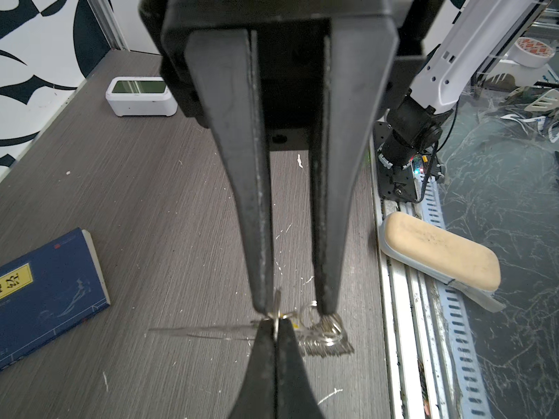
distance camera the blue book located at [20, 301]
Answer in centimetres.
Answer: I'd estimate 32.6 centimetres.
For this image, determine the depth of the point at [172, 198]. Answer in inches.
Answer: Depth: 17.1 inches.
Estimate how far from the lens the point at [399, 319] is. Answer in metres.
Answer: 0.368 metres from the camera.
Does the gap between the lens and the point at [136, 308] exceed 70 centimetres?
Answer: No
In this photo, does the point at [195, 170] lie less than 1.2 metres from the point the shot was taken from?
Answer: Yes
